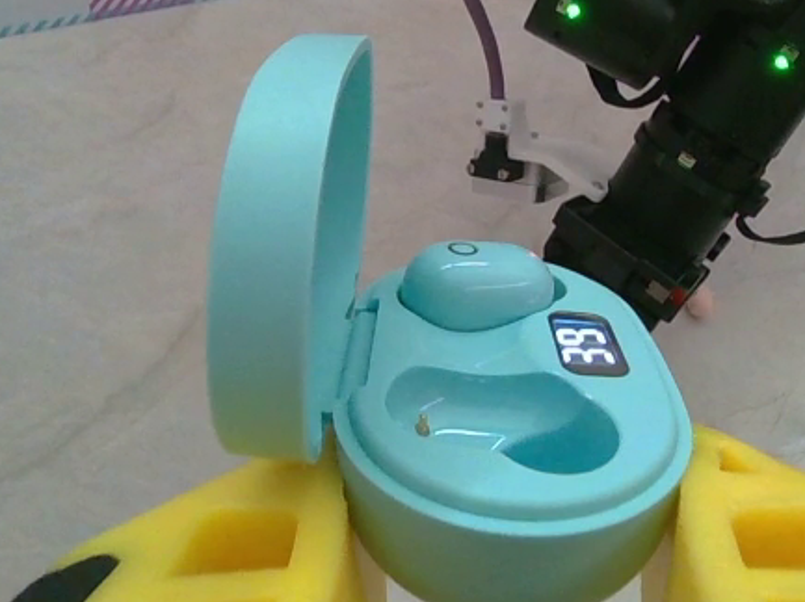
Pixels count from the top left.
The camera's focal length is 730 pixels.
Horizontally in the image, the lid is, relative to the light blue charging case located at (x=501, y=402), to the left.
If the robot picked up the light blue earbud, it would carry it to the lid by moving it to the left in the frame.
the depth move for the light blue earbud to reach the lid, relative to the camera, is closer
